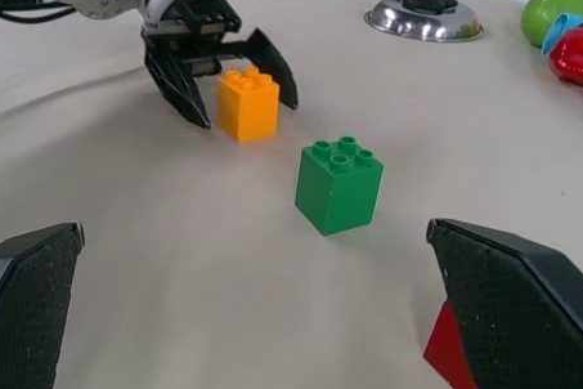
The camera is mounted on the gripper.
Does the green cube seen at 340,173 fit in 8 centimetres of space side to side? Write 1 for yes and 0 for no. 1
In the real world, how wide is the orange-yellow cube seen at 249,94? 4.5 centimetres
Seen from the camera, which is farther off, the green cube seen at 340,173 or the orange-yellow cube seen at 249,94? the orange-yellow cube
